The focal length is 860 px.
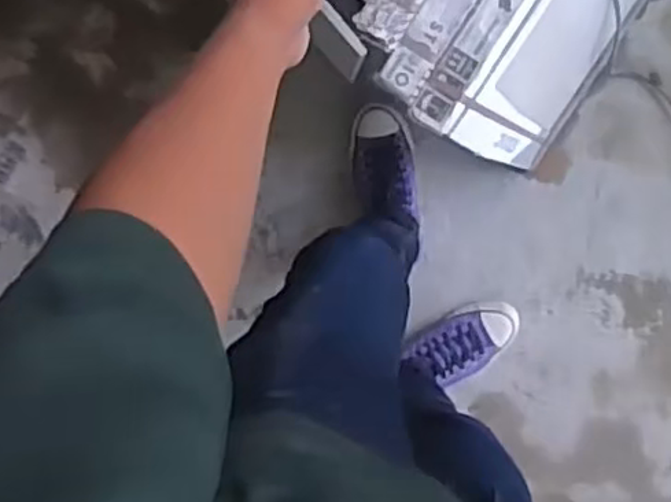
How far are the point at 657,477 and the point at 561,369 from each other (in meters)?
0.26

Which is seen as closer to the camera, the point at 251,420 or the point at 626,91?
the point at 251,420

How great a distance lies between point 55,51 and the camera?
1.39m

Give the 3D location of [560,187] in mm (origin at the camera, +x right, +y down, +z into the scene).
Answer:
(367, -103, 1352)

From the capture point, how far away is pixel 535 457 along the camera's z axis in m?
1.47

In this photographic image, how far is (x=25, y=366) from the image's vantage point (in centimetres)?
30.0

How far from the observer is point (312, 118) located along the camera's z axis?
1.38 metres

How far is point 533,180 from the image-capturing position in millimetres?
1352

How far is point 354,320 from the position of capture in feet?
2.54

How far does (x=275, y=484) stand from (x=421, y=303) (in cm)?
81.5

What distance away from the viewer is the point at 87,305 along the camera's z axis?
0.34 metres

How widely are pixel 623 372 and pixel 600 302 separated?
0.416 feet

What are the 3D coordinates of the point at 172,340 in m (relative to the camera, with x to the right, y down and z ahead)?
(-0.060, 0.033, 0.346)

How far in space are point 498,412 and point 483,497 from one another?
75.8 centimetres

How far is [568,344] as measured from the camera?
55.59 inches

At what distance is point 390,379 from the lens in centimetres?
77.7

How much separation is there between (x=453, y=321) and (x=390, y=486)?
0.75 metres

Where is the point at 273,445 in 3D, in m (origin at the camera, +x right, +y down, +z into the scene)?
(-0.039, 0.132, 0.630)

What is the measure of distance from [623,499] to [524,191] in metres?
0.56
